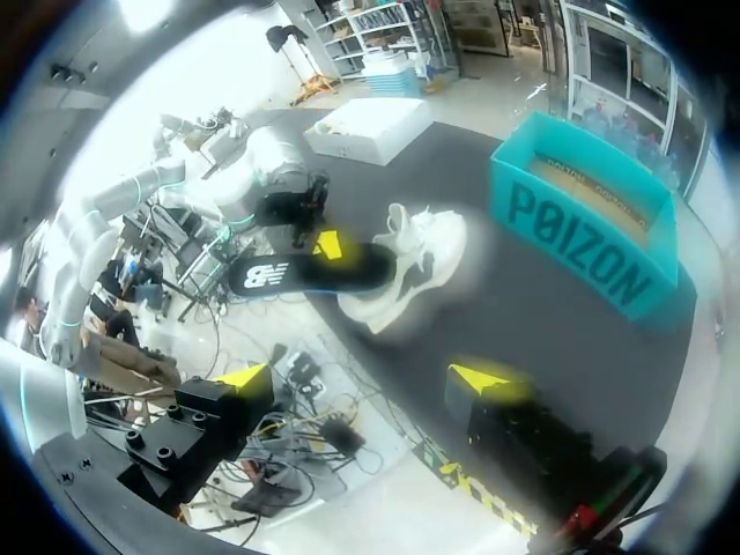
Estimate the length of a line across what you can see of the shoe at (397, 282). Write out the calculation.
Actual size ≈ 25.2 cm
Edge pixels: (370, 329), (437, 213)
Apparent size = √((437 - 370)² + (329 - 213)²) = 134 px
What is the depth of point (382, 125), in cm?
61.4
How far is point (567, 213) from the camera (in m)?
0.28
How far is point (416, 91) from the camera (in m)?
2.21
